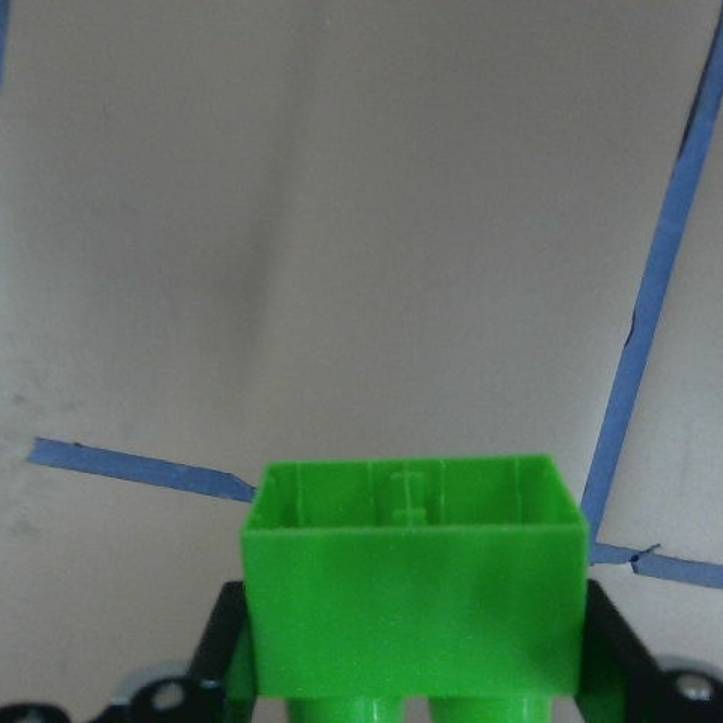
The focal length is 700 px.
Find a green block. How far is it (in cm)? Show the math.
Position in the image: (405, 579)
Edges: (247, 595), (584, 586)
Span in the image = sqrt((584 - 247)^2 + (595 - 586)^2) = 337 px
Physical span ≈ 6.3 cm
Distance from the camera = focal length * physical span / span in the image = 700 * 6.3 / 337 = 13.1 cm
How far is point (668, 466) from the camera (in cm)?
26.8
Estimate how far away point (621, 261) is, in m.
0.250
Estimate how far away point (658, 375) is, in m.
0.260
